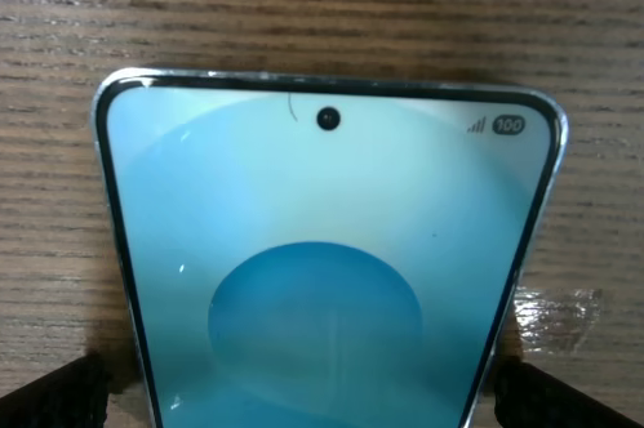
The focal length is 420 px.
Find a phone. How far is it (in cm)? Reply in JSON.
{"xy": [327, 200], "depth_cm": 6.6}
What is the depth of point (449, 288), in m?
0.073
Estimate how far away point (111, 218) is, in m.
0.069
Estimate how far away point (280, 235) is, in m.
0.069
